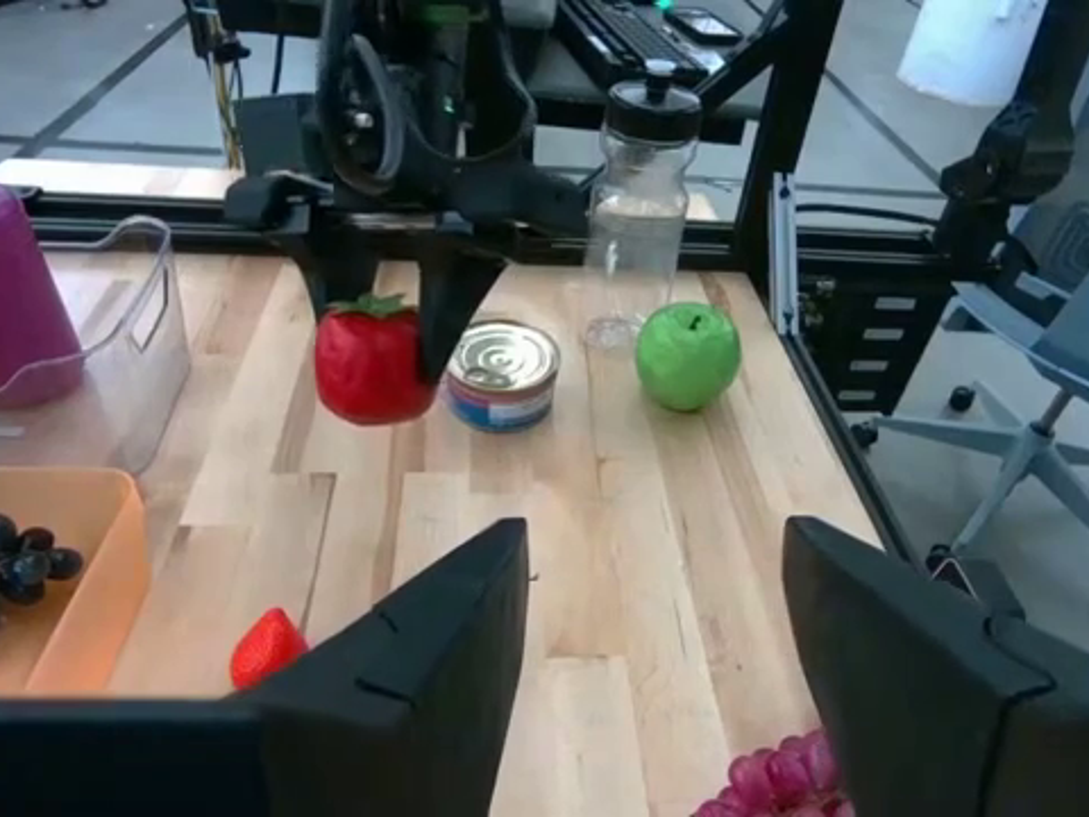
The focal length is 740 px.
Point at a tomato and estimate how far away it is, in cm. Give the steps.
Position in the image: (375, 364)
Edges: (371, 315), (374, 426)
Apparent size = √((374 - 371)² + (426 - 315)²) = 111 px
Physical size ≈ 5.4 cm
Distance from the camera = focal length × physical size / apparent size = 740 × 5.4 / 111 = 36.0 cm
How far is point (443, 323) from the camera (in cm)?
35.7
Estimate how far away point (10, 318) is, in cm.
46.5
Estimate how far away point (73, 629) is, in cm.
32.6
